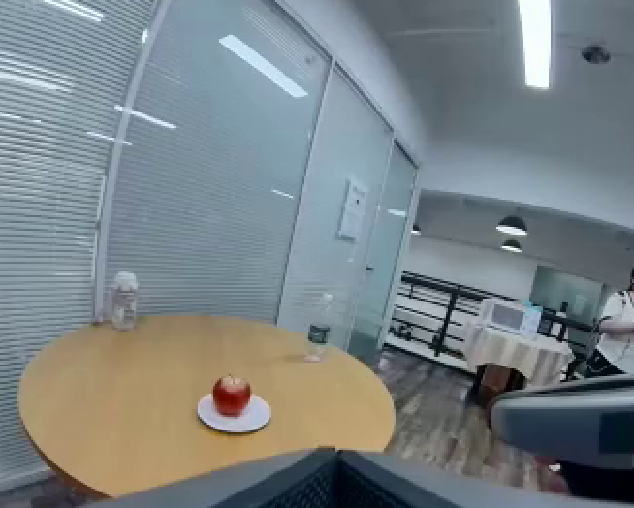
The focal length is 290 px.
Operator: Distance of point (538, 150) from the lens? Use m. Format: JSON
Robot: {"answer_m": 2.99}
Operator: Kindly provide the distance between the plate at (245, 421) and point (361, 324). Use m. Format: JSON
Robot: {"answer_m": 2.54}
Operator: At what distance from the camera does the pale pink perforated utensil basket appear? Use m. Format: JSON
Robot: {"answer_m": null}
